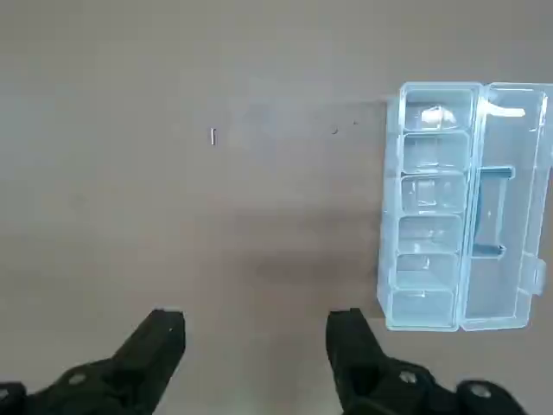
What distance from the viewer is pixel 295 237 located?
58.1 centimetres

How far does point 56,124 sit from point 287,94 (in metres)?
0.394

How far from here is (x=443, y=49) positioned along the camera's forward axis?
51.8 cm

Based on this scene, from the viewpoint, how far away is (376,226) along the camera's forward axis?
1.875 ft

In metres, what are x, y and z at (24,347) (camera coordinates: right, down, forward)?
(-0.487, 0.260, 0.635)

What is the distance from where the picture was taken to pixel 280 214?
1.886ft

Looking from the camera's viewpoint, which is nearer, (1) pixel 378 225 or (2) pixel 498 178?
(2) pixel 498 178

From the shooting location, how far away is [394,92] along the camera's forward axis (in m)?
0.532

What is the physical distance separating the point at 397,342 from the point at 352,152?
0.354 meters

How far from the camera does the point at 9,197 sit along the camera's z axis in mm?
588

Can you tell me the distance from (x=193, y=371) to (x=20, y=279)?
0.364m

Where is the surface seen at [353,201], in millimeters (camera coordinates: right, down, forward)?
(126, -17, 566)

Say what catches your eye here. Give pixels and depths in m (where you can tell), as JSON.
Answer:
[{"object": "transparent box", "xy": [429, 207]}, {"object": "screw", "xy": [213, 136], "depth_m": 0.556}]

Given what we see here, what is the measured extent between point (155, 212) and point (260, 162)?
0.203m

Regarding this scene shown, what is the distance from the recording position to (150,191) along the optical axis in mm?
576

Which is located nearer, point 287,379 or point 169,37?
point 169,37

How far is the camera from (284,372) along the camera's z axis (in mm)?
625
